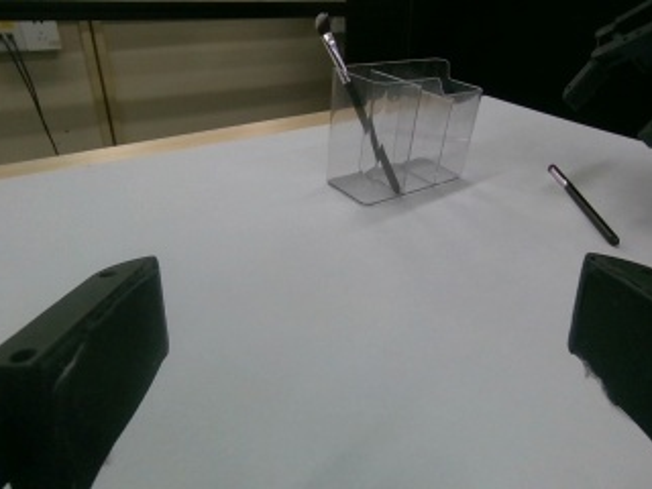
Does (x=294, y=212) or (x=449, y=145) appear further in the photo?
(x=449, y=145)

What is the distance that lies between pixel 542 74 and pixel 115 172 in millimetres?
1076

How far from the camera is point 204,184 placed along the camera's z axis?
0.388 metres

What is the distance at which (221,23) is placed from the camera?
1.469m

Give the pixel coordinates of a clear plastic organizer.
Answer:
[416,127]

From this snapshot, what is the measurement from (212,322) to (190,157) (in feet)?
0.787

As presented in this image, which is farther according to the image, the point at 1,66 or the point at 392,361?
the point at 1,66

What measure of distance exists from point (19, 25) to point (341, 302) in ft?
4.359

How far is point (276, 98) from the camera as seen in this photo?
173.1 centimetres

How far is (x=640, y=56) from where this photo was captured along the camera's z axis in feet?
1.247

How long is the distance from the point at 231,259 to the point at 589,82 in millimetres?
364

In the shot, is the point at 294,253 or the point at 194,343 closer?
the point at 194,343

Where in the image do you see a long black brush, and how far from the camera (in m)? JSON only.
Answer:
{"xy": [355, 96], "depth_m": 0.341}

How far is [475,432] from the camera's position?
0.644ft

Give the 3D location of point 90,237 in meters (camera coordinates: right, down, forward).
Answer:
(-0.164, -0.005, 0.306)

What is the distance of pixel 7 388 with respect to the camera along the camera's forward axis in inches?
2.09

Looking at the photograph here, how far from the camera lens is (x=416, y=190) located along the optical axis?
15.71 inches

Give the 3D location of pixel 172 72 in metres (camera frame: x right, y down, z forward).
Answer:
(-0.506, -0.567, 1.447)

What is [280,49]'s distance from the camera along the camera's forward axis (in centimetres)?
164.8
